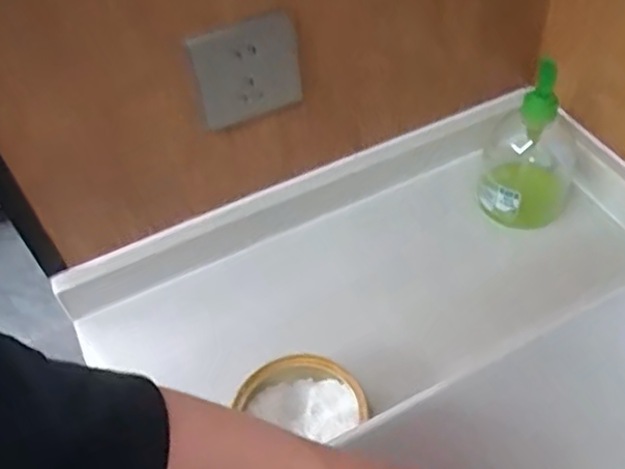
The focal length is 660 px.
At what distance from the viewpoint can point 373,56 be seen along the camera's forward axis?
0.600m

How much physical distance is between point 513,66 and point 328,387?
38.0 centimetres

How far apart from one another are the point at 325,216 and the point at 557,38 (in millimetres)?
288

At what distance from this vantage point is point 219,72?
50.6 cm

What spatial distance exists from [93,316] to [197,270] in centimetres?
10.1

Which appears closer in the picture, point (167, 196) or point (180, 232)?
point (180, 232)

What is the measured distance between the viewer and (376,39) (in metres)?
0.588

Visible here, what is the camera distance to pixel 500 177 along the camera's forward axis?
0.645m

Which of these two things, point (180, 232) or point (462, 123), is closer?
point (180, 232)

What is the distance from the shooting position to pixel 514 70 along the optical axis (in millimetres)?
670

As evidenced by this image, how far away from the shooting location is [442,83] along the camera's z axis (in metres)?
0.649

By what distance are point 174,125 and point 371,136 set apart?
0.203 metres

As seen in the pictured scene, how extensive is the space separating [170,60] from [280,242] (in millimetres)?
223

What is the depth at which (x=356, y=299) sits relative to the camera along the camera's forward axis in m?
0.642

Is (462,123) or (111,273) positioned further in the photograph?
(462,123)

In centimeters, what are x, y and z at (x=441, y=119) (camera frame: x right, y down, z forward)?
(13.0, -11.6, 66.6)

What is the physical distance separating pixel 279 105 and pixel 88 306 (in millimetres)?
252

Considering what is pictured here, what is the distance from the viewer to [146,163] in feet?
2.017

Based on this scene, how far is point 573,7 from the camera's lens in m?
0.613

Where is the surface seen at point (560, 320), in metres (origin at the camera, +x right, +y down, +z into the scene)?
(0.155, 0.054, 0.408)

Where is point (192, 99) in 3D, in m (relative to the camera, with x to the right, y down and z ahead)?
(-0.096, -0.108, 0.536)
